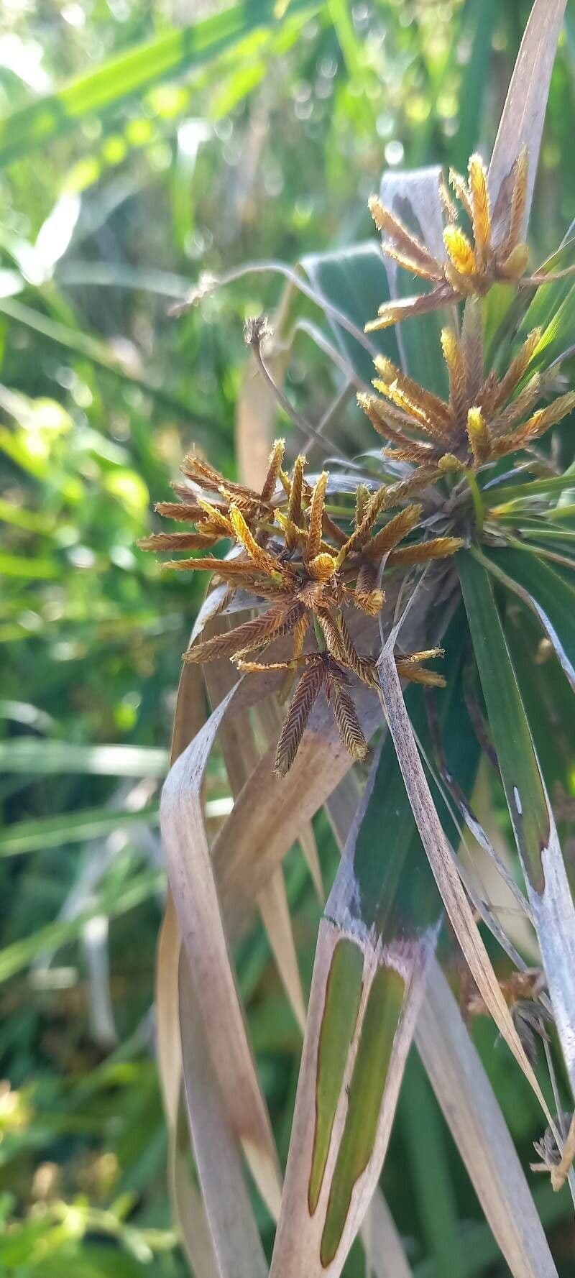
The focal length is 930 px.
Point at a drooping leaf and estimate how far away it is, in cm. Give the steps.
Pixel: (215, 954)
Opposite edges: (184, 750), (272, 1210)
Apparent span = √((272 - 184)² + (1210 - 750)²) = 468 px
Physical span ≈ 6.5 cm
Distance from the camera = focal length × physical span / apparent span = 930 × 6.5 / 468 = 12.9 cm
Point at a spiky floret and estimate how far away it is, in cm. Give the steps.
Pixel: (303, 581)
Opposite edges: (272, 451), (364, 753)
Apparent span = √((364 - 272)² + (753 - 451)²) = 316 px
Physical span ≈ 3.9 cm
Distance from the camera = focal length × physical span / apparent span = 930 × 3.9 / 316 = 11.5 cm
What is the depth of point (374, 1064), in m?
0.117
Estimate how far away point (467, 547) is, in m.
0.130
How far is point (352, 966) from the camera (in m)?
0.119
